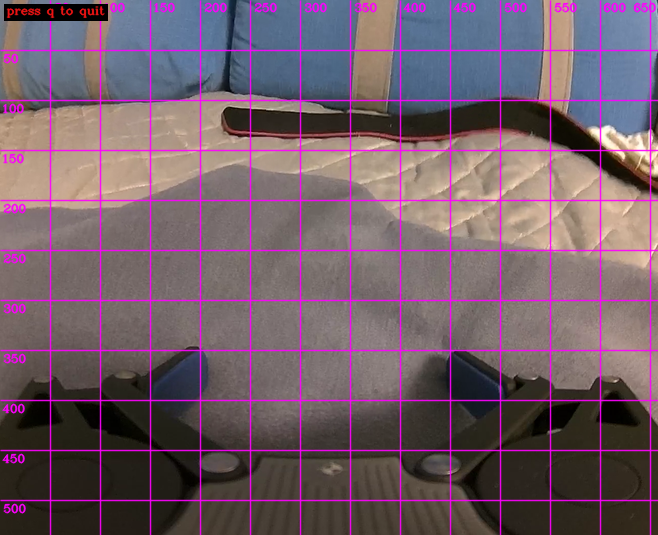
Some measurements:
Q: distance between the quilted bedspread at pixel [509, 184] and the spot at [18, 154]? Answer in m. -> 0.553m
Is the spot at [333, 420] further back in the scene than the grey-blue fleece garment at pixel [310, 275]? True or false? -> false
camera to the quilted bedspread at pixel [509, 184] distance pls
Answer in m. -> 0.290m
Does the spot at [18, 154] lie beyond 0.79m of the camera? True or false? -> false
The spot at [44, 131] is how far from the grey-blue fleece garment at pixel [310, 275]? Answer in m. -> 0.495m
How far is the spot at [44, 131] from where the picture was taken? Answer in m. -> 0.398m
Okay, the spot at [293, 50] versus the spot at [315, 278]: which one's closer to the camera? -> the spot at [315, 278]
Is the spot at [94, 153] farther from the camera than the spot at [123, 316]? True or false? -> true
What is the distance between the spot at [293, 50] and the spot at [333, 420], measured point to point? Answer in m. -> 0.416m
